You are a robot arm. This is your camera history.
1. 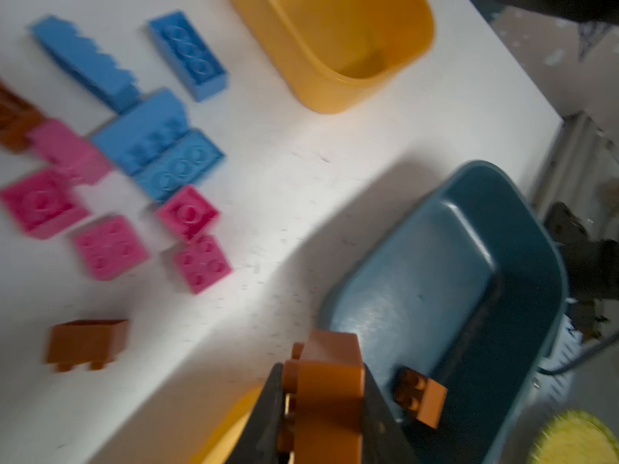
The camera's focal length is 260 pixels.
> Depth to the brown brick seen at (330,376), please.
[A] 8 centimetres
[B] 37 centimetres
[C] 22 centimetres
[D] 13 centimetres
[A] 8 centimetres
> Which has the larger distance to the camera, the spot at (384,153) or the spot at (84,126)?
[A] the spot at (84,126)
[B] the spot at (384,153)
[B] the spot at (384,153)
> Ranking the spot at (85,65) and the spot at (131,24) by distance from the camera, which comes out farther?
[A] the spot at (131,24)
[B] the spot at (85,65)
[A] the spot at (131,24)
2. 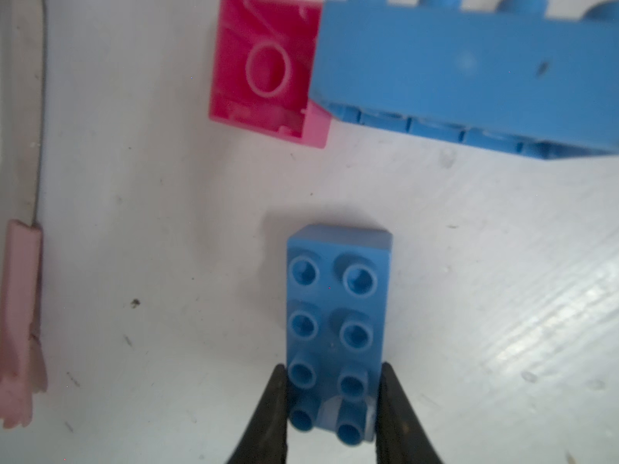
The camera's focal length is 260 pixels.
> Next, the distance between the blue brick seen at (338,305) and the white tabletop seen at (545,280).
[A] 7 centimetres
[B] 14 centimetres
[A] 7 centimetres
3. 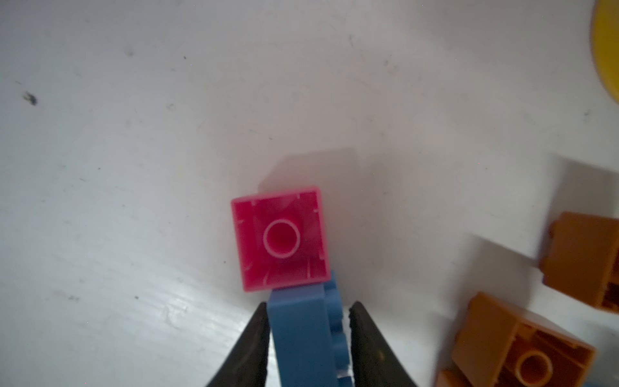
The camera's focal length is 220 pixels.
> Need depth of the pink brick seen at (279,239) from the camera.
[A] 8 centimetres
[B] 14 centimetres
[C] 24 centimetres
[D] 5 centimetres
[A] 8 centimetres
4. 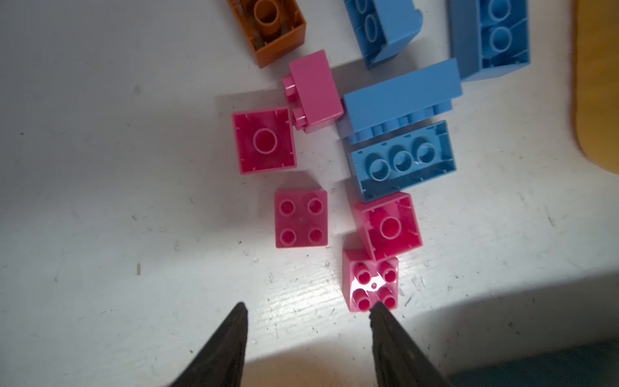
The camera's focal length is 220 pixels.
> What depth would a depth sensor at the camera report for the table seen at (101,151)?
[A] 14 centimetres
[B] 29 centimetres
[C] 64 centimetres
[A] 14 centimetres
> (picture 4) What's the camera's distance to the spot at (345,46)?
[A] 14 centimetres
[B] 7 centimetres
[A] 14 centimetres
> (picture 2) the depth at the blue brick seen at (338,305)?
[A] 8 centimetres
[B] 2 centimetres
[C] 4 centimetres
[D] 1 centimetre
[A] 8 centimetres
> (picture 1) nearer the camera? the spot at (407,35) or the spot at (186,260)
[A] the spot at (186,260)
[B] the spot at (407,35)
[A] the spot at (186,260)
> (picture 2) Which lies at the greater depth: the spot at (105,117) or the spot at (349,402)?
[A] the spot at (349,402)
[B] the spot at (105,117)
[B] the spot at (105,117)
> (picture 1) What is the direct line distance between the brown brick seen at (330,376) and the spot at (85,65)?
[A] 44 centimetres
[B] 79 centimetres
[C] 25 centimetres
[C] 25 centimetres
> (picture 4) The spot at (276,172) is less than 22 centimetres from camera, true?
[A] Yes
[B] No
[A] Yes
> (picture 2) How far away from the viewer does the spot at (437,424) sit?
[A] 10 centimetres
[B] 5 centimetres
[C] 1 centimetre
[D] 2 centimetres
[A] 10 centimetres
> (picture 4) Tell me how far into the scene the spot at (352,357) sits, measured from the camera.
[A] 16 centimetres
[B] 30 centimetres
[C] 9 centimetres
[A] 16 centimetres
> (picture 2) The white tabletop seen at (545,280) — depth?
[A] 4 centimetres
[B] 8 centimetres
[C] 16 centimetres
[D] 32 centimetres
[B] 8 centimetres
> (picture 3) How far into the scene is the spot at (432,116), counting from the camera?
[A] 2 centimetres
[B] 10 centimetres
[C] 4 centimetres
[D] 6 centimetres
[B] 10 centimetres
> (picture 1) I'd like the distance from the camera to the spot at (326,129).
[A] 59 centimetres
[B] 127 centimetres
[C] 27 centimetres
[C] 27 centimetres
